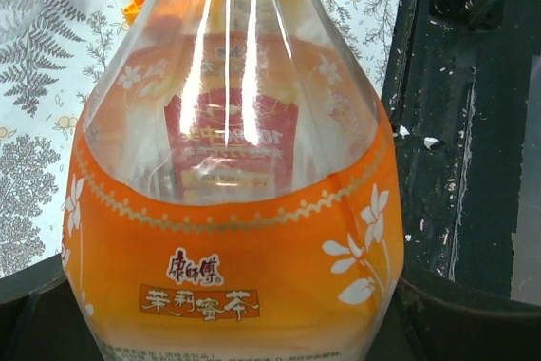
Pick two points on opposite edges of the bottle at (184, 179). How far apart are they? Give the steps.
True span ~ 6.6 cm
Edges: (69, 179), (397, 179)
Span in pixels = 397 - 69 = 328 px
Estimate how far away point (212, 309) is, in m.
0.063
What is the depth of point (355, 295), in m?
0.067
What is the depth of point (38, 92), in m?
0.326
